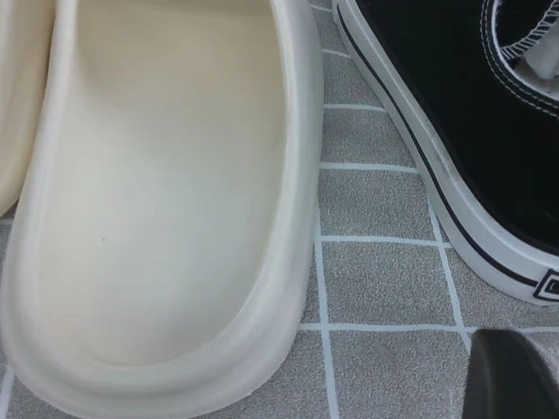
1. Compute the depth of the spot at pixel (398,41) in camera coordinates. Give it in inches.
12.3 inches.
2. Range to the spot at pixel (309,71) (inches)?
10.5 inches.
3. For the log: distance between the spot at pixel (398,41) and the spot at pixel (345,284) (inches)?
4.5 inches.
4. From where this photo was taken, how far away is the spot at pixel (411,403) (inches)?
9.1 inches.
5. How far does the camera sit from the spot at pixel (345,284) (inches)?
10.3 inches.
